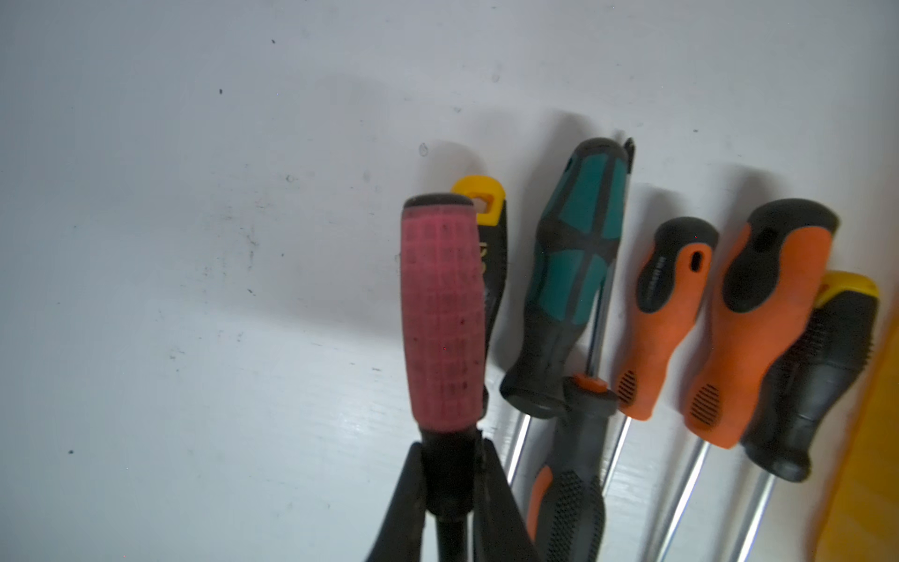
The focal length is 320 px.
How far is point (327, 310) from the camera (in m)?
0.150
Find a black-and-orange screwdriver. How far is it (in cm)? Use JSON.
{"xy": [666, 299], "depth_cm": 12.6}
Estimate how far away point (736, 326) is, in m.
0.129
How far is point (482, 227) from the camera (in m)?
0.120
